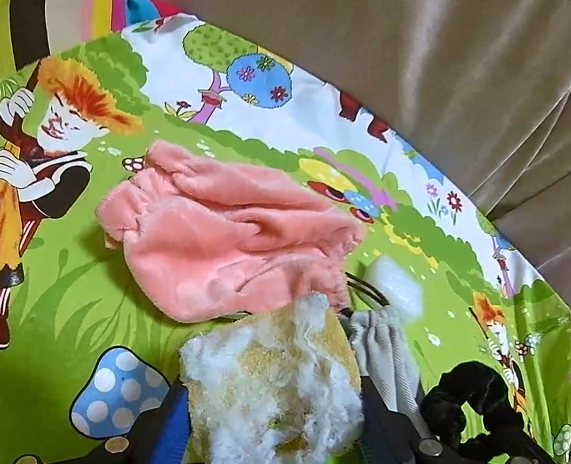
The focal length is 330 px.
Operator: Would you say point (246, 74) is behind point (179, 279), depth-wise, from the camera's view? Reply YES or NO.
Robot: YES
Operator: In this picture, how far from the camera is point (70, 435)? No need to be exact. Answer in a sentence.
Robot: The depth is 104 mm.
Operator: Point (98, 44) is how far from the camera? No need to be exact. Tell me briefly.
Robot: About 273 mm.
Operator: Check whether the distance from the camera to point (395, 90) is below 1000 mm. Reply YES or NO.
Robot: YES
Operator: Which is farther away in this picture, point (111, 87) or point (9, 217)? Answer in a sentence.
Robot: Point (111, 87) lies farther out.
